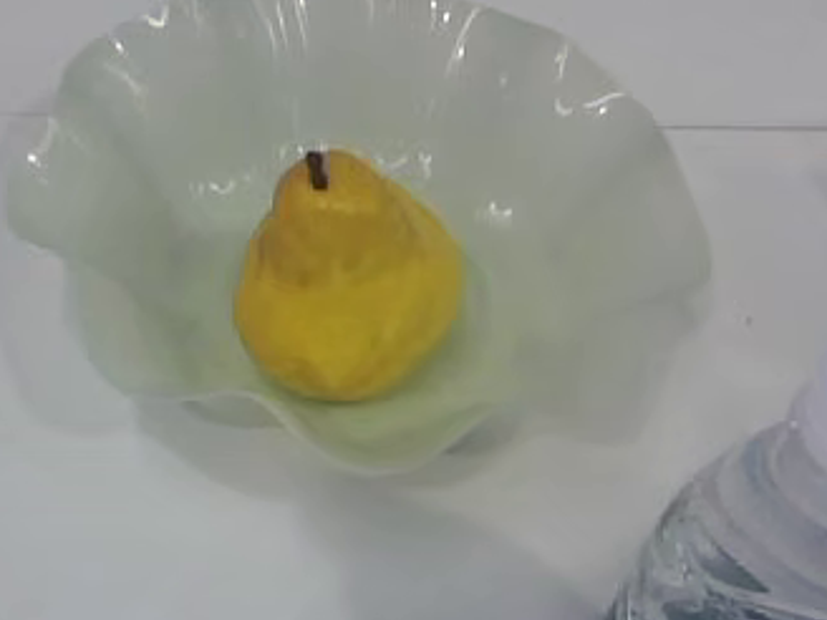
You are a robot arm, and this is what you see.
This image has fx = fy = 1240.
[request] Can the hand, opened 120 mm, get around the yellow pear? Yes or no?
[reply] yes
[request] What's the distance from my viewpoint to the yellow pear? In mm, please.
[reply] 366 mm
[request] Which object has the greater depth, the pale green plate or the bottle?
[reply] the pale green plate
